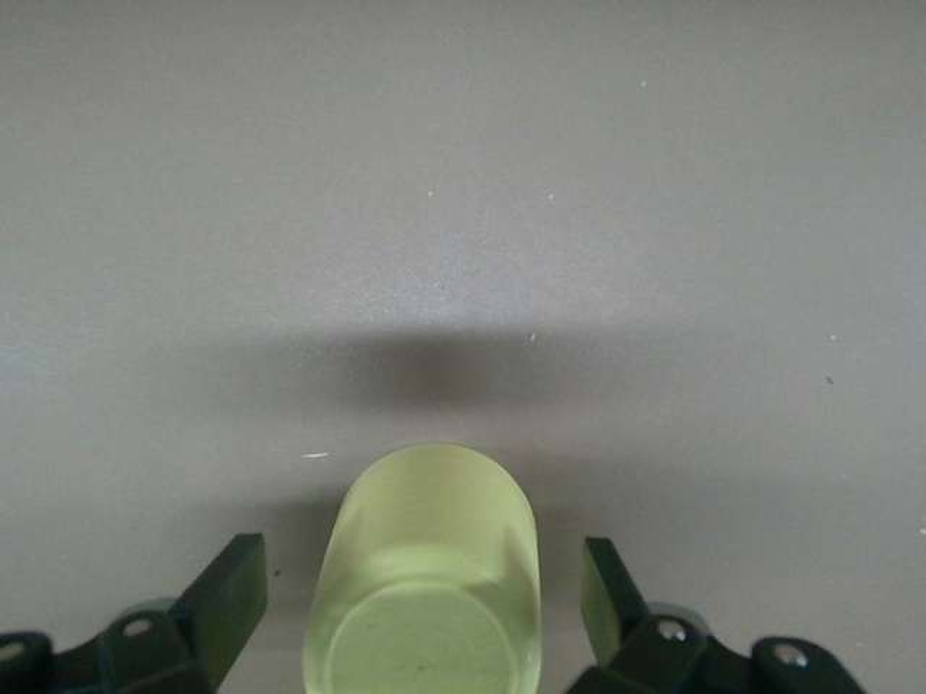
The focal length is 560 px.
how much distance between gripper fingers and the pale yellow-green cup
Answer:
about 37 millimetres
